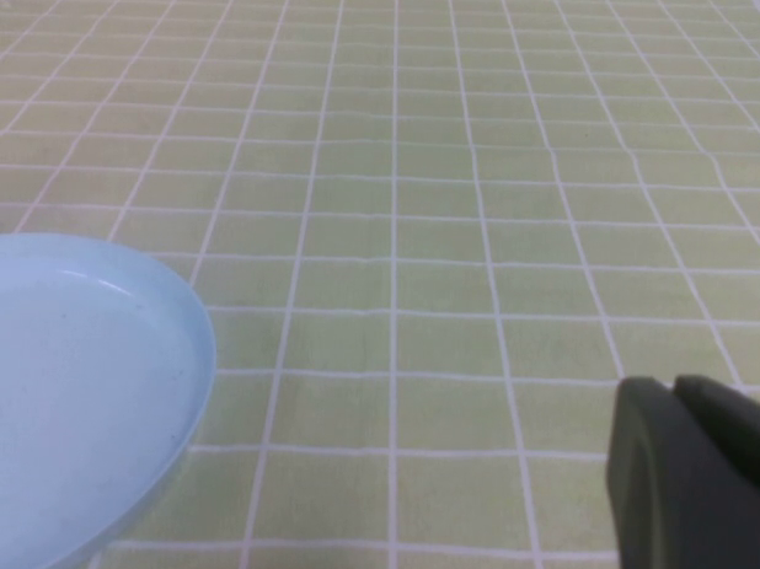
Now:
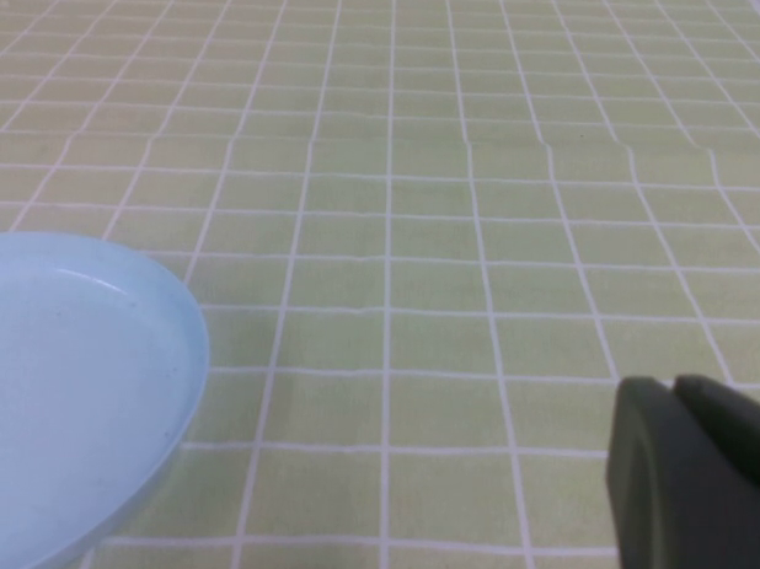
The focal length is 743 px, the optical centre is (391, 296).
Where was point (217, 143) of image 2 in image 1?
[221, 143]
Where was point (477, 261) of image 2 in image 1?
[484, 262]
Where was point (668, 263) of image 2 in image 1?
[675, 264]
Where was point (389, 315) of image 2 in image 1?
[395, 317]
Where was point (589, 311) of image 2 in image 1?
[597, 313]
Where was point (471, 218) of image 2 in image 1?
[477, 219]
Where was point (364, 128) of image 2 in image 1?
[368, 128]
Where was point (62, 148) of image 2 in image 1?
[65, 148]
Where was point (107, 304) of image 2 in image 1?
[113, 306]
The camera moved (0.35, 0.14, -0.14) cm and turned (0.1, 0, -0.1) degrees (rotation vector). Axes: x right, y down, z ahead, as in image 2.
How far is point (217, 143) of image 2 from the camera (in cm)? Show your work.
Same point in image 1: (221, 143)
Lens distortion: small
Without the rotation = (221, 143) rotated by (-0.1, 0, 0.1) degrees = (221, 144)
Shift in x = 221 − 217 = 4 px, too small to triangulate
Depth by eye ≈ 52.1 cm
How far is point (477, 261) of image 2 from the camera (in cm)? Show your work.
Same point in image 1: (484, 262)
Lens distortion: small
Without the rotation = (484, 262) rotated by (-0.1, 0, 0.1) degrees = (484, 263)
Shift in x = 484 − 477 = 7 px, too small to triangulate
Depth by eye ≈ 42.6 cm
